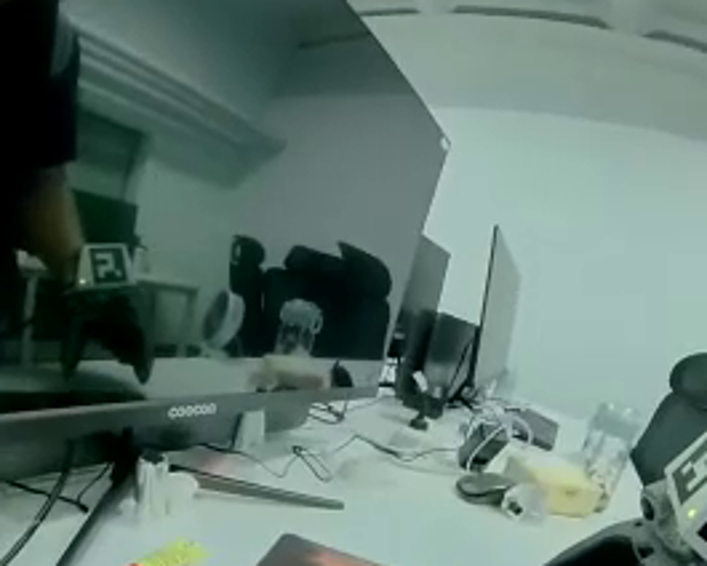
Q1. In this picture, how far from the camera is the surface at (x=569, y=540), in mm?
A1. ~405 mm.

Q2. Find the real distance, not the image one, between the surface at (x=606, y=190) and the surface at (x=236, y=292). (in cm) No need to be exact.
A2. ~272 cm.

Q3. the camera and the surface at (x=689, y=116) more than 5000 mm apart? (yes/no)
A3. No.

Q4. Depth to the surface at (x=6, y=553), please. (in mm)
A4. ~171 mm.

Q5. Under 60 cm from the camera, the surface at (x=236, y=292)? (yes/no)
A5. Yes.

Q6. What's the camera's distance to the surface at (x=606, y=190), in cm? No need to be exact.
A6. ~238 cm.

